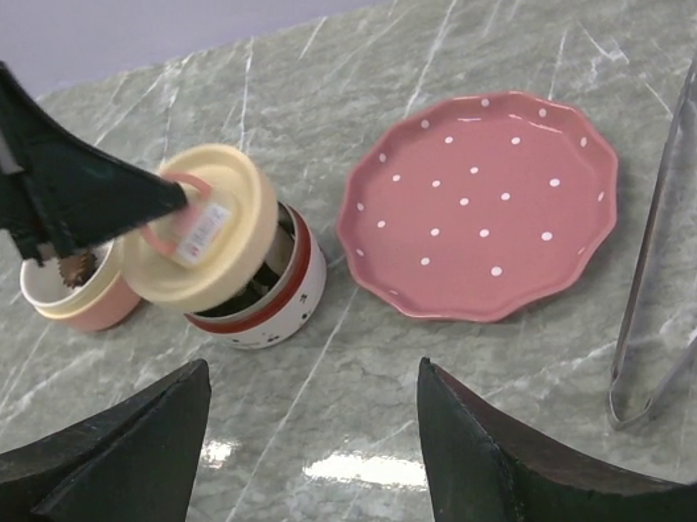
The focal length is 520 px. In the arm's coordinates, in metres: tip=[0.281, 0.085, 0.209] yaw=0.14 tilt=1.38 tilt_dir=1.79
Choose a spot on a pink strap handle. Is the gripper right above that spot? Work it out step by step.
Pink strap handle: pixel (181, 220)
Spot straight below the gripper: (452, 485)
Error right in the picture ≈ -0.131 m
Error up in the picture ≈ 0.152 m
Picture right, in the arm's axes = (cos(yaw), sin(yaw)) = (cos(0.14), sin(0.14)) = (0.990, 0.140)
Picture up, in the arm's axes = (-sin(yaw), cos(yaw)) = (-0.140, 0.990)
Move = error right × picture right + error up × picture up = -0.131 × (0.990, 0.140) + 0.152 × (-0.140, 0.990) = (-0.151, 0.132) m
Target = tip + move = (0.281, 0.085) + (-0.151, 0.132) = (0.130, 0.217) m
Length of the move = √((-0.151)² + 0.132²) = 0.201 m
Lined up (within 0.02 m)? 0.201 ≥ 0.02, so no
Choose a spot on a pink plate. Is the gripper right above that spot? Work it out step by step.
Pink plate: pixel (479, 209)
Spot straight below the gripper: (452, 485)
Error right in the picture ≈ 0.042 m
Error up in the picture ≈ 0.188 m
Picture right, in the arm's axes = (cos(yaw), sin(yaw)) = (cos(0.14), sin(0.14)) = (0.990, 0.140)
Picture up, in the arm's axes = (-sin(yaw), cos(yaw)) = (-0.140, 0.990)
Move = error right × picture right + error up × picture up = 0.042 × (0.990, 0.140) + 0.188 × (-0.140, 0.990) = (0.015, 0.192) m
Target = tip + move = (0.281, 0.085) + (0.015, 0.192) = (0.296, 0.277) m
Length of the move = √(0.015² + 0.192²) = 0.193 m
Lined up (within 0.02 m)? 0.193 ≥ 0.02, so no
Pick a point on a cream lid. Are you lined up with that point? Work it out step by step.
Cream lid: pixel (229, 235)
Spot straight below the gripper: (452, 485)
Error right in the picture ≈ -0.101 m
Error up in the picture ≈ 0.137 m
Picture right, in the arm's axes = (cos(yaw), sin(yaw)) = (cos(0.14), sin(0.14)) = (0.990, 0.140)
Picture up, in the arm's axes = (-sin(yaw), cos(yaw)) = (-0.140, 0.990)
Move = error right × picture right + error up × picture up = -0.101 × (0.990, 0.140) + 0.137 × (-0.140, 0.990) = (-0.119, 0.121) m
Target = tip + move = (0.281, 0.085) + (-0.119, 0.121) = (0.162, 0.206) m
Length of the move = √((-0.119)² + 0.121²) = 0.170 m
Lined up (within 0.02 m)? 0.170 ≥ 0.02, so no
